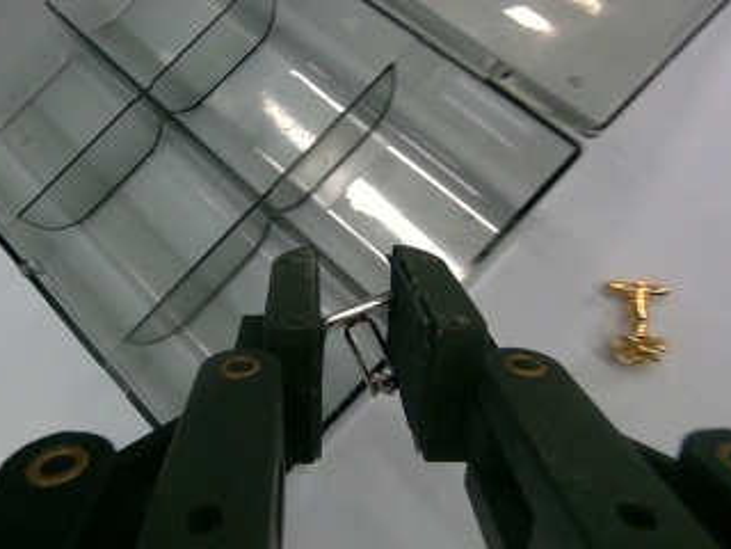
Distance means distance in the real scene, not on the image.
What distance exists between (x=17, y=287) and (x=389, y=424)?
0.483 feet

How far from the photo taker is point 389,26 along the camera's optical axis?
0.185 m

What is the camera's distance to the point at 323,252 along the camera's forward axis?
169mm

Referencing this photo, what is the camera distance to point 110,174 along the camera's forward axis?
18.0 centimetres

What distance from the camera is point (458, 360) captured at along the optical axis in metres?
0.073

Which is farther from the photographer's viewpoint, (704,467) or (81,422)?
(81,422)

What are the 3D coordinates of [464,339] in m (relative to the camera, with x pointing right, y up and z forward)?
(0.014, -0.009, 0.072)

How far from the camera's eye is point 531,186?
16.9 centimetres

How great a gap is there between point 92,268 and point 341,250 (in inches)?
3.61

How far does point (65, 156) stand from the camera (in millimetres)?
184

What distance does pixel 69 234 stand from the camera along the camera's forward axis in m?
0.177

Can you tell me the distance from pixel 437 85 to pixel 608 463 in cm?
15.2

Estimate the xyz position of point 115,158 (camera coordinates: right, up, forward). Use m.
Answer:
(-0.095, 0.044, 0.181)

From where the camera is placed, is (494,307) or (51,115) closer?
(494,307)

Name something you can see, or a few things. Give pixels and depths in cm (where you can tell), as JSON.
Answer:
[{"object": "small silver cufflink", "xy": [364, 337]}, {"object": "gold cufflink", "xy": [638, 321], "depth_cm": 15.4}]

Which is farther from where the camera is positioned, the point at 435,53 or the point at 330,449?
the point at 435,53

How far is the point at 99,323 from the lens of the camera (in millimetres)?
170

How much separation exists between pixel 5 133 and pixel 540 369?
219 mm
